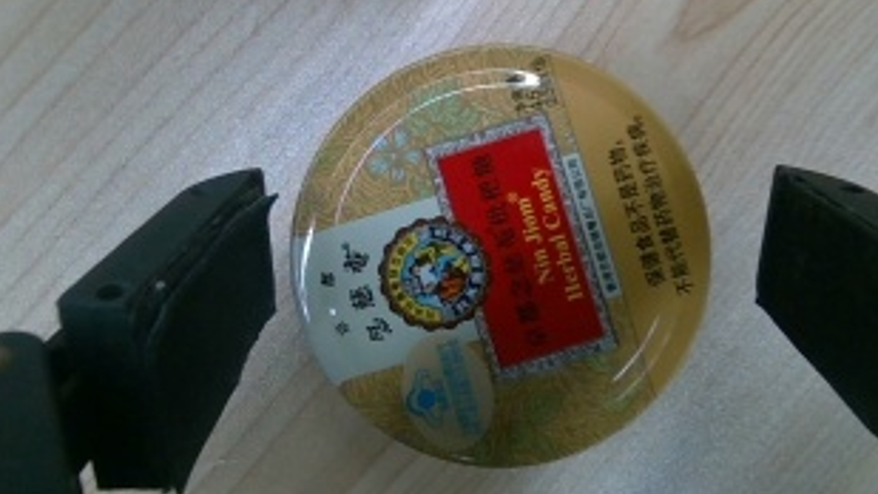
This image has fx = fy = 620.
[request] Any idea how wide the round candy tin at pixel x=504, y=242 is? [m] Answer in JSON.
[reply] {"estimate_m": 0.067}
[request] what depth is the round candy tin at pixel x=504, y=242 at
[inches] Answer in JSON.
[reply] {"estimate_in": 4.0}
